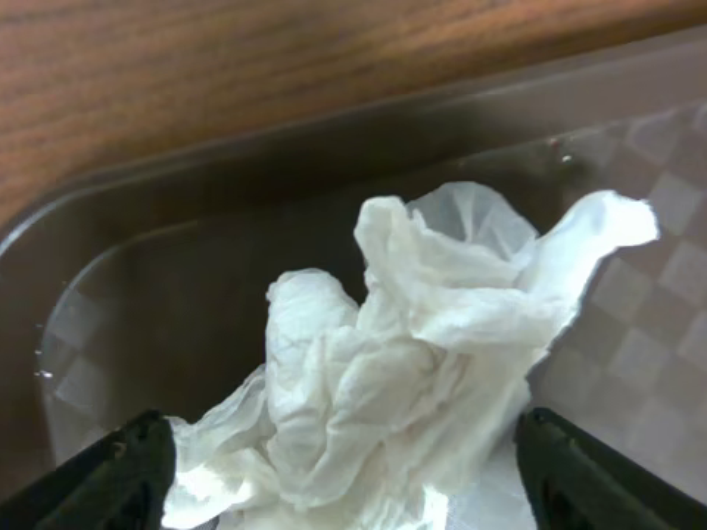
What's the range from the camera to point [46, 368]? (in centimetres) 11.6
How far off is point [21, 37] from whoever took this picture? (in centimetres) 12.0
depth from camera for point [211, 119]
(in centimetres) 12.0
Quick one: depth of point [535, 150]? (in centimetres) 12.1
